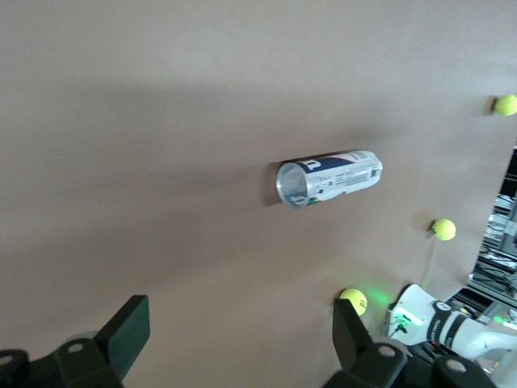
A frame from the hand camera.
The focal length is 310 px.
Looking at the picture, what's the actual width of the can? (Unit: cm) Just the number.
7.0
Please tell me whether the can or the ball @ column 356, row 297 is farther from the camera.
ball
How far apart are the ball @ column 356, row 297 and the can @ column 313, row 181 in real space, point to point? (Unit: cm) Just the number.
40.6
